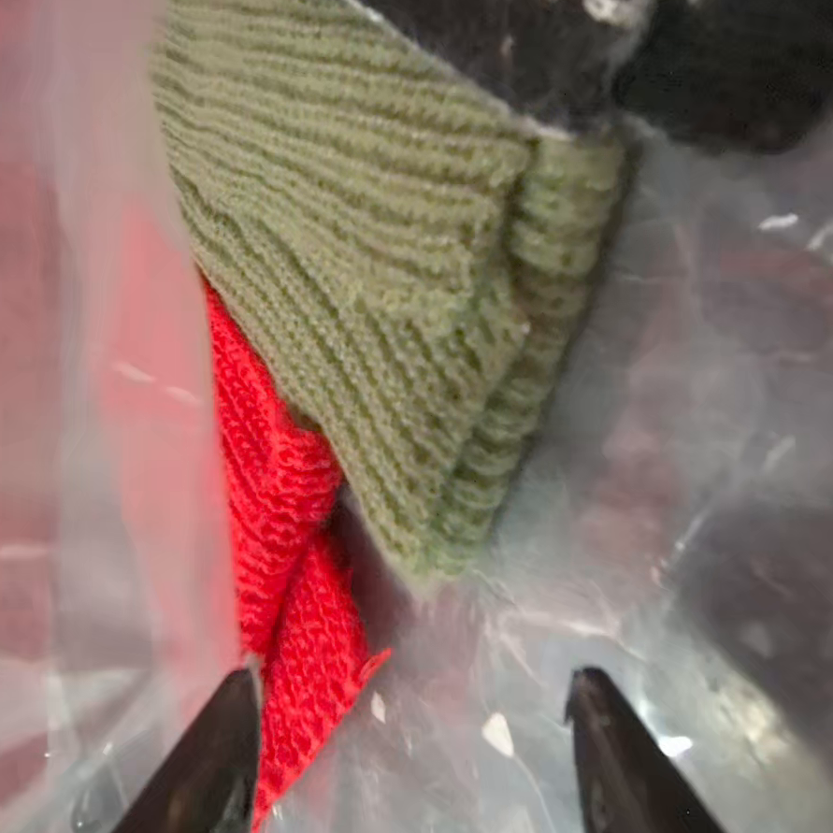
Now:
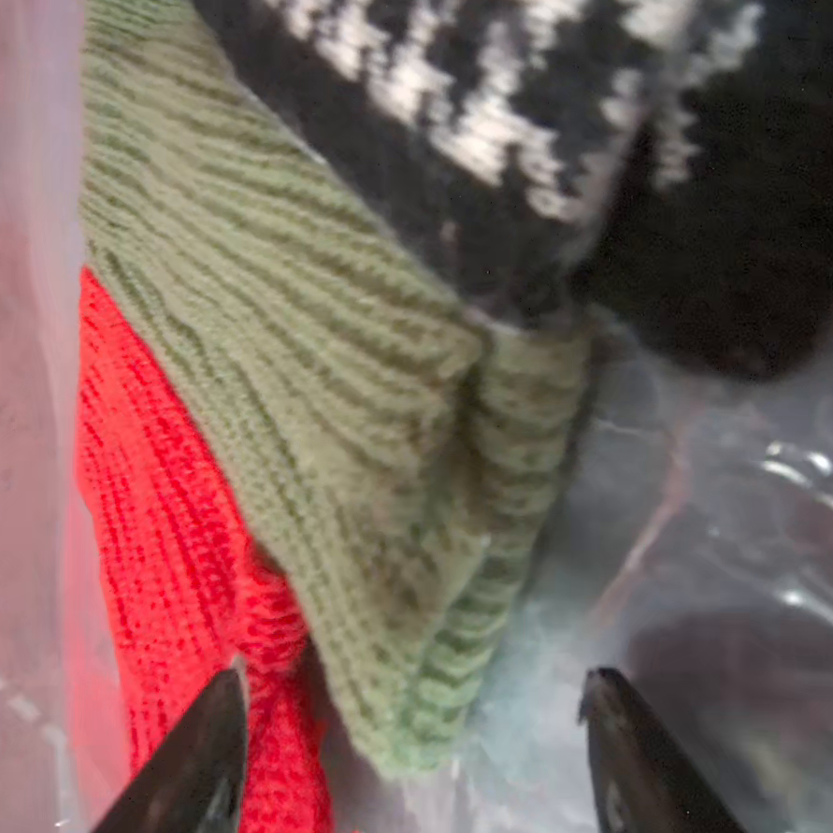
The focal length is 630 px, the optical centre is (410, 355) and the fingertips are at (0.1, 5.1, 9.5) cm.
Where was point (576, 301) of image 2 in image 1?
[616, 105]
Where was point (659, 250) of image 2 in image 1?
[688, 54]
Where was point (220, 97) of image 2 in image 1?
out of view
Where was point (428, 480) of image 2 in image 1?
[476, 278]
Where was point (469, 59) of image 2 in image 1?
out of view
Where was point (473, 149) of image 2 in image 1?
out of view
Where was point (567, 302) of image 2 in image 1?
[609, 105]
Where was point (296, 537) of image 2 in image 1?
[334, 381]
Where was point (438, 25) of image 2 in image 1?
out of view
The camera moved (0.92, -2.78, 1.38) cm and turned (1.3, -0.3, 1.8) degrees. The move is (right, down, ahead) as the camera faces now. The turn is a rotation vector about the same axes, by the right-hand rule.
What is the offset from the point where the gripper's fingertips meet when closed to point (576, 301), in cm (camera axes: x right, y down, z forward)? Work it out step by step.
Same point in image 1: (616, 105)
Lens distortion: small
With the camera's turn undone = (616, 105) rotated by (-1.3, 0.3, -1.8) degrees = (610, 115)
Parallax in y = 115 - 301 = -186 px
Pixels from centre = 115 - 355 = -240 px
Depth = (focal length * move down - pixels from centre * move ahead) / parallax = (630 * (-2.78) - (-240) * 1.38) / (-186) = (-1751.4 - (-331.2)) / (-186) = -1420.2 / (-186) = 7.6 cm
Right of the camera = (x - centre x) * depth / focal length = (576 - 410) * 7.6 / 630 = 2.0 cm
Down from the camera = (y - centre y) * depth / focal length = (301 - 355) * 7.6 / 630 = -0.7 cm
Offset = (right, down, depth) - fingertips = (2.0, -0.7, 7.6) - (0.1, 5.1, 9.5) = (1.9, -5.8, -1.9) cm
If I closed now, would that point be between the fingertips? no
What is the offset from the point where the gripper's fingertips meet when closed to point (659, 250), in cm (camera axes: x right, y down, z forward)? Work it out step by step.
Same point in image 1: (688, 54)
Lens distortion: small, but non-square pixels can throw off triangulation
Estimated depth: about 7.8 cm
Right of the camera = (x - centre x) * depth / focal length = (659 - 410) * 7.8 / 630 = 3.1 cm
Down from the camera = (y - centre y) * depth / focal length = (250 - 355) * 7.8 / 630 = -1.3 cm
Offset = (right, down, depth) - fingertips = (3.1, -1.3, 7.8) - (0.1, 5.1, 9.5) = (3.0, -6.4, -1.7) cm
If I closed now, would that point be between the fingertips? no
